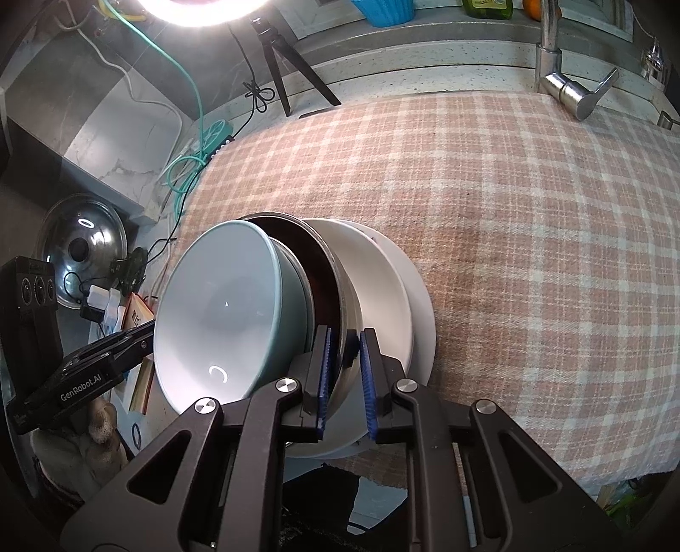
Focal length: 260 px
The distance from the surface at x=486, y=97 to the surface at x=307, y=347 is 33.8cm.
The image puts the surface at x=307, y=347 at a depth of 10.9cm.
In the real scene, the surface at x=561, y=311 and the surface at x=389, y=359 are separated by 16.0cm, point to point.
